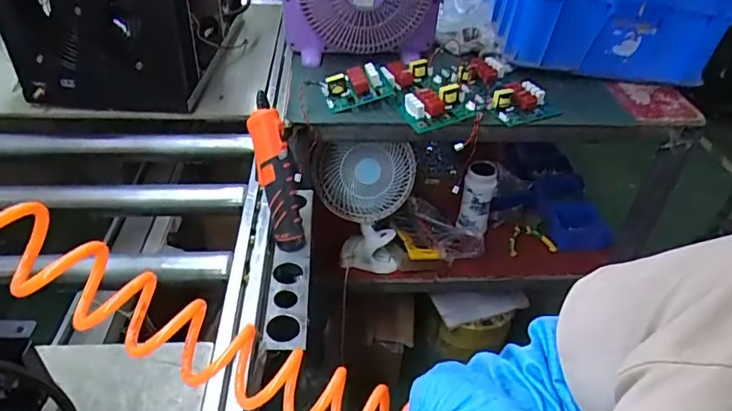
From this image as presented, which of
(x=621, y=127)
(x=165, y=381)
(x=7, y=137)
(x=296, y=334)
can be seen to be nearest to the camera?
(x=165, y=381)

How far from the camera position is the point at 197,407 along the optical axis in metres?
0.49

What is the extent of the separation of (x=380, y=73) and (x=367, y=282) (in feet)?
1.55

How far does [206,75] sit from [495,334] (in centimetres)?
90.1

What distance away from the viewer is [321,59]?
3.196ft

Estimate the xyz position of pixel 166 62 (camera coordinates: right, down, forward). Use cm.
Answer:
(-33.2, -23.7, 84.6)

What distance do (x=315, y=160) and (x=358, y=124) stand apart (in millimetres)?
166

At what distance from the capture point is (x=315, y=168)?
1.00 meters

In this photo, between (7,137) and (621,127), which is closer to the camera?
(7,137)

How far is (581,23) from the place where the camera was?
951 millimetres

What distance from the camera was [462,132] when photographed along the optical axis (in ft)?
2.89

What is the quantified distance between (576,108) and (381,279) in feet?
1.75

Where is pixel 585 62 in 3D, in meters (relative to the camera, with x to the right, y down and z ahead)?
(0.430, -0.281, 0.999)

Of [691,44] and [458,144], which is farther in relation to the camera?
[691,44]

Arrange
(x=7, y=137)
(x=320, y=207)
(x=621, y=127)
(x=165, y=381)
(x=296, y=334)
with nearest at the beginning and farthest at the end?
(x=165, y=381)
(x=296, y=334)
(x=7, y=137)
(x=621, y=127)
(x=320, y=207)

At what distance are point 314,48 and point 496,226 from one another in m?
0.62

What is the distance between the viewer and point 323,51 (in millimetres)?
987

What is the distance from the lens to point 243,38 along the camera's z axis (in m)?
1.14

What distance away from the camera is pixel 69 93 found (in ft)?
2.86

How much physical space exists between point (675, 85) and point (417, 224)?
0.58 m

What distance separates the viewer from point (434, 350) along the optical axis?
4.238ft

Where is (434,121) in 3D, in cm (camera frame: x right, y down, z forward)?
(11.4, -14.0, 84.9)
